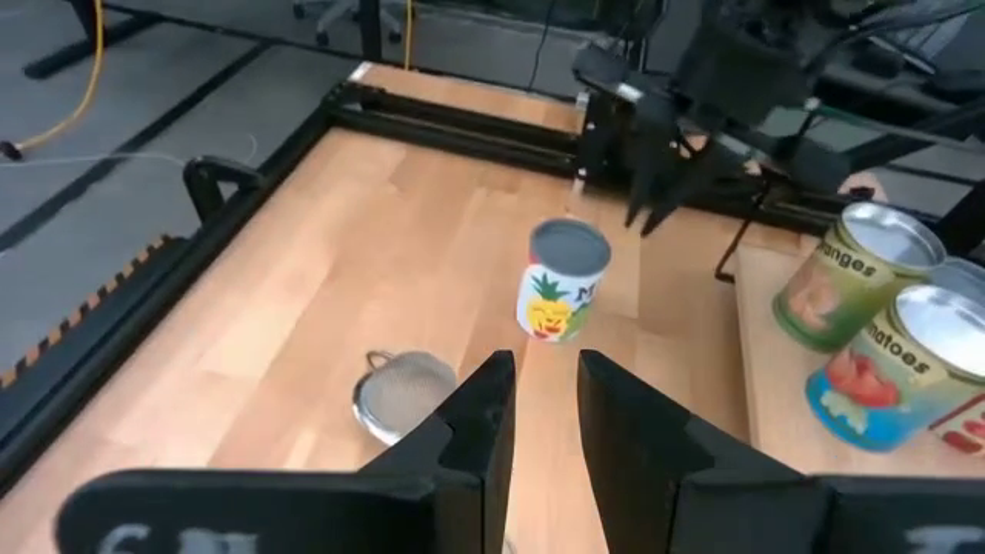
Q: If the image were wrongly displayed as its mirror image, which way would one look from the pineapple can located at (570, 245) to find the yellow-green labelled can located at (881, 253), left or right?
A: left
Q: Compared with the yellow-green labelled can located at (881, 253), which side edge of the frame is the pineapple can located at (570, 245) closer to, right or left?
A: left
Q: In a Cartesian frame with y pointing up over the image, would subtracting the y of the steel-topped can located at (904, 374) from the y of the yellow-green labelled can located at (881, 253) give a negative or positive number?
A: positive
